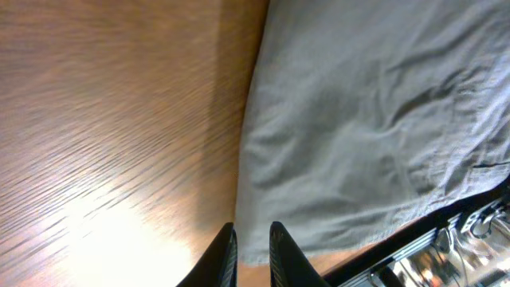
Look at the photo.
lateral offset of the grey garment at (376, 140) from the gripper fingers? Roughly is fine.
Answer: 9 cm to the right
how much further does the gripper need to advance to be level with the grey garment
Roughly is fine.
Answer: approx. 10 cm
